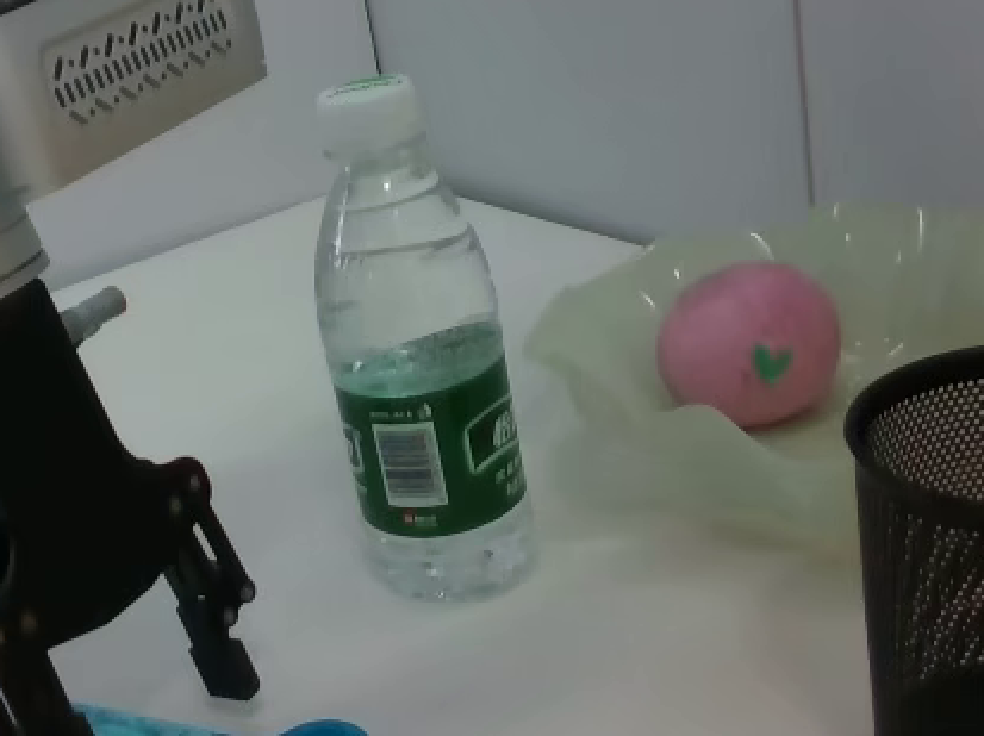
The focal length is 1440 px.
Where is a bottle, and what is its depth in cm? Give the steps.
Position in the image: (432, 394)
Edge pixels: (359, 83), (468, 595)
Apparent size = √((468 − 359)² + (595 − 83)²) = 523 px
Physical size ≈ 17.8 cm
Depth = focal length × physical size ÷ apparent size = 1440 × 17.8 ÷ 523 = 49.0 cm
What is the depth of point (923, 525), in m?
0.32
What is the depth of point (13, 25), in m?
0.32
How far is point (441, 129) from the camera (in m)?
0.97
